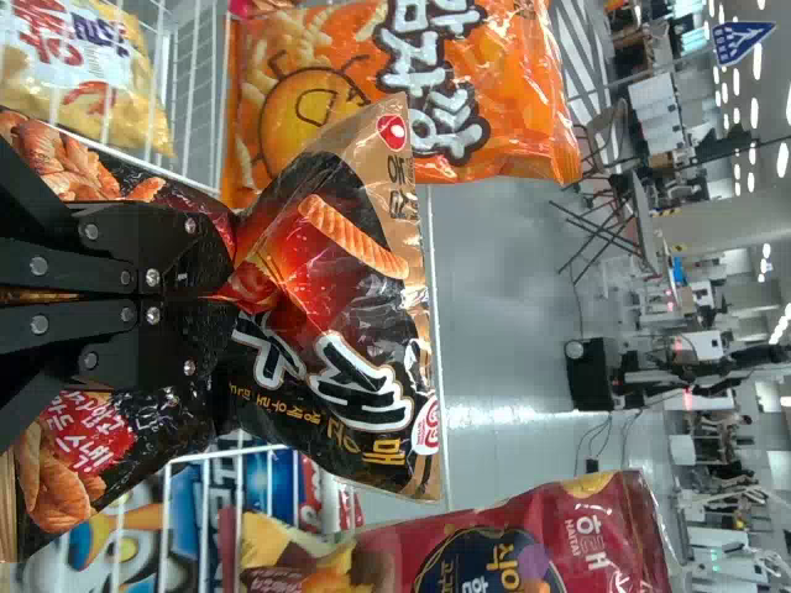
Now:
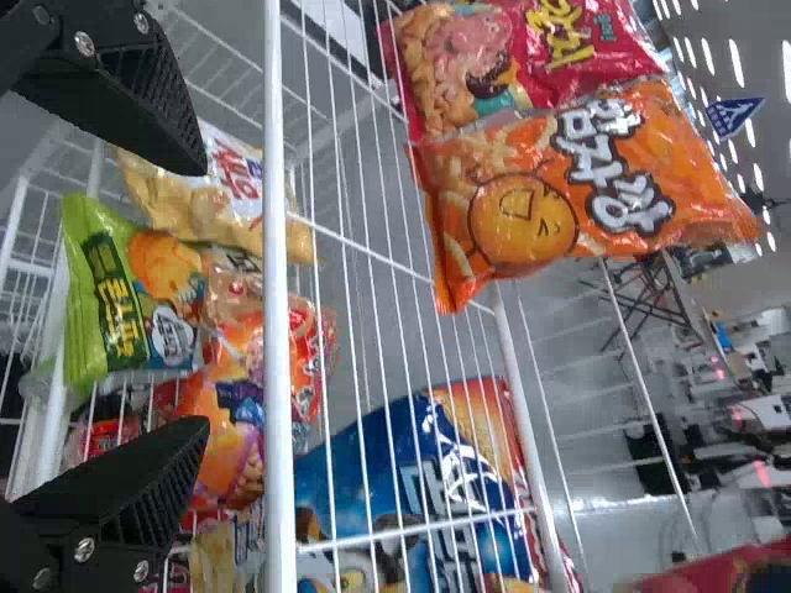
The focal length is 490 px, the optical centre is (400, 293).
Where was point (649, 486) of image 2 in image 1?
[578, 401]
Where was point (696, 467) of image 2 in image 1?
[625, 389]
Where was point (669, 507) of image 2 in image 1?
[592, 421]
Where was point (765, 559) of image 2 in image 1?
[472, 526]
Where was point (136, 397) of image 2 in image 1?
out of view
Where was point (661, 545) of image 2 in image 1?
[578, 453]
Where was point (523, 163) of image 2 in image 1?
[334, 57]
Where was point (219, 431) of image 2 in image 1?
hidden
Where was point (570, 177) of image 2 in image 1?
[381, 80]
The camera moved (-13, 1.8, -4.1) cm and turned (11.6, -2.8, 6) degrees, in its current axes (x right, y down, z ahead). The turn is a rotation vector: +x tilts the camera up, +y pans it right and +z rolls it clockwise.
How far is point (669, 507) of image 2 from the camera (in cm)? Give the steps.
Match in image 1: (592, 421)
Lens distortion: small
Without the rotation = (592, 421) rotated by (-11.6, 2.8, -6) degrees = (655, 514)
Parallax in x = 655 - 669 = -14 px
Pixels from centre = 655 - 400 = 255 px
Depth = (focal length × move right - pixels from centre × move ahead) / parallax = (490 × (-13) - 255 × (-4.1)) / (-14) = (-6370 - (-1045.5)) / (-14) = -5324.5 / (-14) = 380.3 cm
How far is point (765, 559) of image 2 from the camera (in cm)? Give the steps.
Match in image 1: (472, 526)
Lens distortion: small
Without the rotation = (472, 526) rotated by (-11.6, 2.8, -6) degrees = (541, 654)
Parallax in x = 541 - 765 = -224 px
Pixels from centre = 541 - 400 = 141 px
Depth = (focal length × move right - pixels from centre × move ahead) / parallax = (490 × (-13) - 141 × (-4.1)) / (-224) = (-6370 - (-578.1)) / (-224) = -5791.9 / (-224) = 25.9 cm
